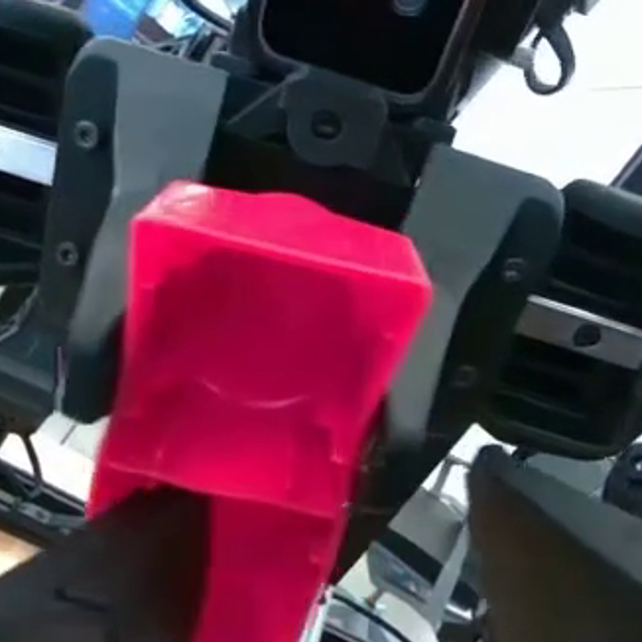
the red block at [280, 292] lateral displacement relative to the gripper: left by 1.0 cm
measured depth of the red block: 8.1 cm
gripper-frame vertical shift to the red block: up by 3.6 cm
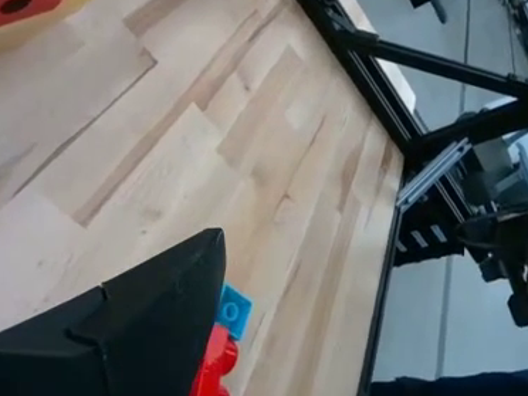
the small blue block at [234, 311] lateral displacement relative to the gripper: left by 8.5 cm
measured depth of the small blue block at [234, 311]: 35.1 cm
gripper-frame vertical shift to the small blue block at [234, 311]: down by 17.0 cm
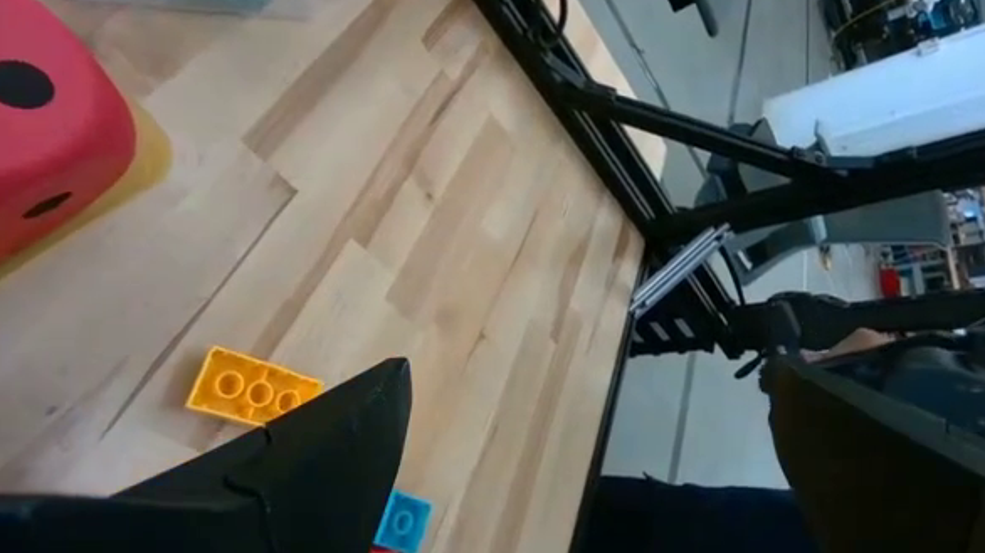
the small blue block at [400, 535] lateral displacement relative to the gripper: left by 9.4 cm
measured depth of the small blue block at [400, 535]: 33.1 cm
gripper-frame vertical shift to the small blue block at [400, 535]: down by 20.3 cm
